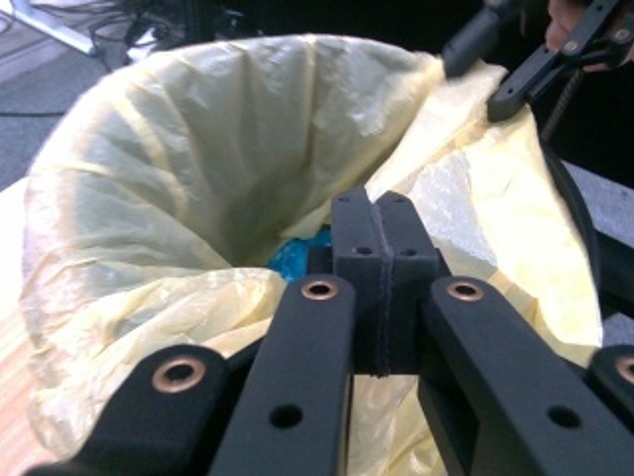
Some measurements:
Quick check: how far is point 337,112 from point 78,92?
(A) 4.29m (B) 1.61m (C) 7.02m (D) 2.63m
B
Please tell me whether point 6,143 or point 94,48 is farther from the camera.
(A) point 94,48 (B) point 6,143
A
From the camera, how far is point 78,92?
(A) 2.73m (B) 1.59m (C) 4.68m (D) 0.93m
B
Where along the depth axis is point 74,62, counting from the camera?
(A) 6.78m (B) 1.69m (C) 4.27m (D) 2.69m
B
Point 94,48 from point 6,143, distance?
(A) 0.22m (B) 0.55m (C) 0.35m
B
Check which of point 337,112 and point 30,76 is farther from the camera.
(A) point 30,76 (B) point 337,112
A
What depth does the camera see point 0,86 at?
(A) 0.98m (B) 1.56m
B
